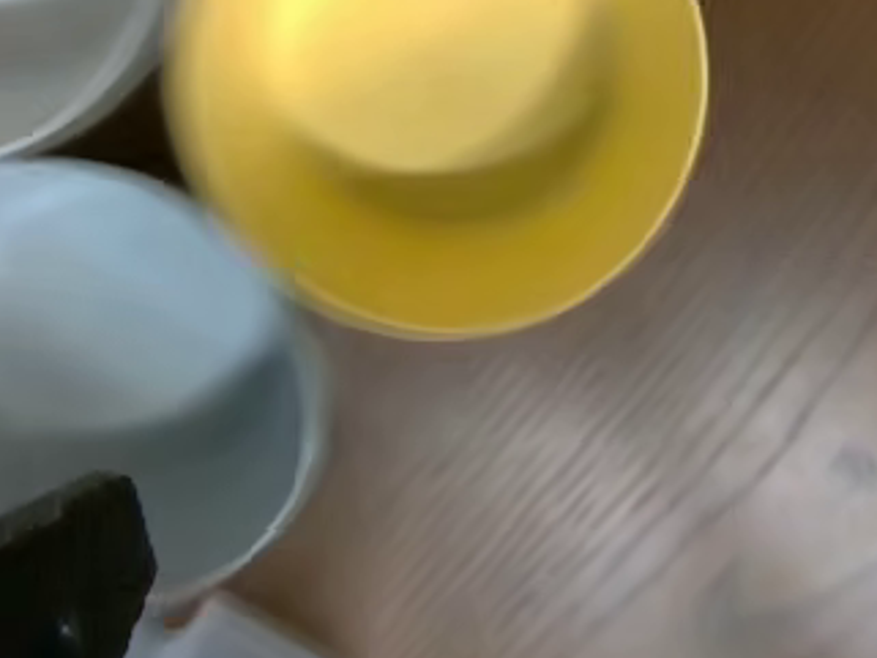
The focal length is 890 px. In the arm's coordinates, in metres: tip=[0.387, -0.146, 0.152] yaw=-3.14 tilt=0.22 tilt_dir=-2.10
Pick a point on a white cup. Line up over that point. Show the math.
White cup: pixel (39, 334)
Where the gripper would land: (490, 230)
Gap right in the image ~ -0.125 m
Gap up in the image ~ -0.030 m
Image right, in the arm's axes = (cos(yaw), sin(yaw)) = (cos(-3.14), sin(-3.14)) = (-1.000, -0.002)
Image up, in the arm's axes = (-sin(yaw), cos(yaw)) = (0.002, -1.000)
Move = gap right * image right + gap up * image up = -0.125 * (-1.000, -0.002) + (-0.030) * (0.002, -1.000) = (0.125, 0.030) m
New position = tip + move = (0.387, -0.146) + (0.125, 0.030) = (0.512, -0.116) m
Length of the move = sqrt(0.125**2 + 0.030**2) = 0.129 m
Already lined up (within 0.02 m)? 0.129 >= 0.02, so no
